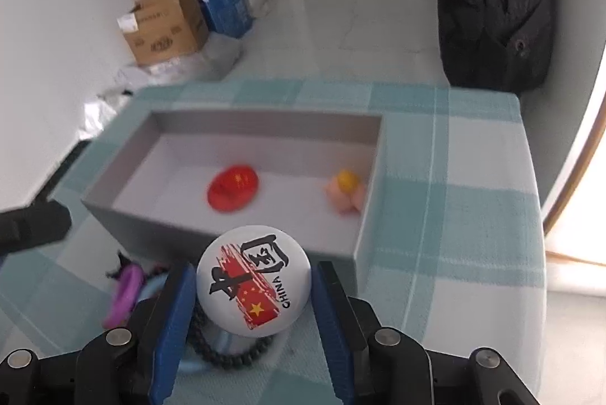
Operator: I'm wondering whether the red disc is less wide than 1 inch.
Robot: no
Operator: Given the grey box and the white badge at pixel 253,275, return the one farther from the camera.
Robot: the grey box
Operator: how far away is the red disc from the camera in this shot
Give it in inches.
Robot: 10.2 inches
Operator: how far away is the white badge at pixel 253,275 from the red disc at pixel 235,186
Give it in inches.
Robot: 5.7 inches
